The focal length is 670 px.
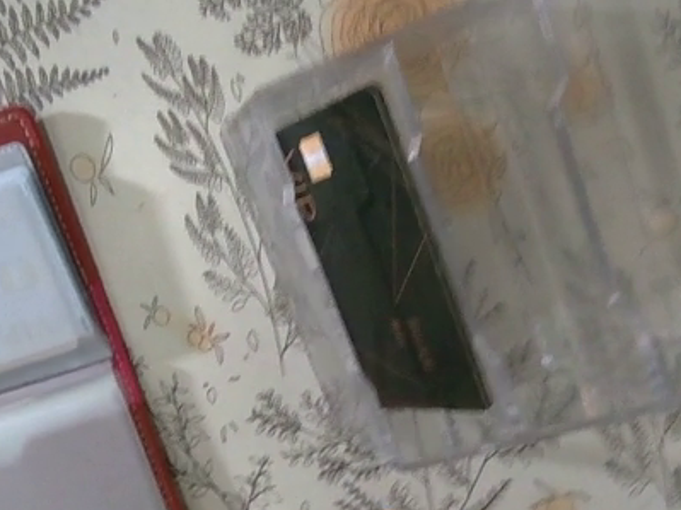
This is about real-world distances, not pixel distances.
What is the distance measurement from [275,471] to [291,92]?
0.123 metres

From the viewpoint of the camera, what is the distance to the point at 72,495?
0.215m

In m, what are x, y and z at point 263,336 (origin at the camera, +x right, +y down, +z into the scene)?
(-0.025, 0.027, 0.214)

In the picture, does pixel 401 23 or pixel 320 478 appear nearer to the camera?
pixel 401 23

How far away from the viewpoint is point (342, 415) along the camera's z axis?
0.217 meters

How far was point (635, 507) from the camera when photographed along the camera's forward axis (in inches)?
8.54

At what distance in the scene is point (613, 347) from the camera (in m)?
0.210

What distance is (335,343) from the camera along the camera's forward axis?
21.3cm

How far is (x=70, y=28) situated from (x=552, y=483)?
20.9 cm

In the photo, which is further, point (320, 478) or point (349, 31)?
point (320, 478)

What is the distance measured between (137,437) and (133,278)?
52 mm

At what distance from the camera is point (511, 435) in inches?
8.47

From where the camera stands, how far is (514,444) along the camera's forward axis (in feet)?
0.707

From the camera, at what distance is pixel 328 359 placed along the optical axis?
8.43 inches

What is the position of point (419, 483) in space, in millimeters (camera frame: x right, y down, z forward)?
(26, 77, 219)

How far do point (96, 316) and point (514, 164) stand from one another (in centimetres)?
13.8

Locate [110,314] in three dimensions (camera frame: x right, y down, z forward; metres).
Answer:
(-0.074, 0.019, 0.213)

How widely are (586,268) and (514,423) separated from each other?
0.055 m

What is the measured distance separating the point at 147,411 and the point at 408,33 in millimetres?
145

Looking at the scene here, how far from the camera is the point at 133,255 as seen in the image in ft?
0.694
